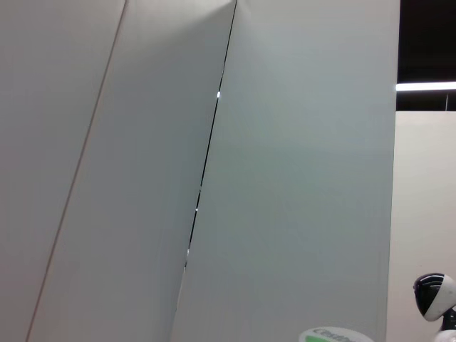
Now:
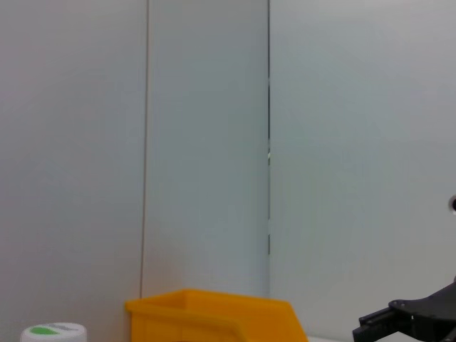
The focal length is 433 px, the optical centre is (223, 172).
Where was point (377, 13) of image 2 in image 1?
[312, 154]
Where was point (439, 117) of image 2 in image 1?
[358, 266]
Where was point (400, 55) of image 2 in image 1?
[328, 197]
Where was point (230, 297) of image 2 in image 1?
out of view
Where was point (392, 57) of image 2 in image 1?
[321, 197]
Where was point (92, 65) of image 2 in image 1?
[17, 145]
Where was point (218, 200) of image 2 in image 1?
[120, 317]
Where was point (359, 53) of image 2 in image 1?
[290, 186]
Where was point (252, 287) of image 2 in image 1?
out of view
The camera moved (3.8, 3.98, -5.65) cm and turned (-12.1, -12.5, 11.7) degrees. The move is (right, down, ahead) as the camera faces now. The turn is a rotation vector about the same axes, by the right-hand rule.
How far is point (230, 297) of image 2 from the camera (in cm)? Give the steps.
Same point in image 1: out of view, so can't triangulate
Estimated depth: about 65.2 cm
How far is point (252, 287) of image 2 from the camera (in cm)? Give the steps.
Same point in image 1: out of view, so can't triangulate
Estimated depth: about 90.5 cm
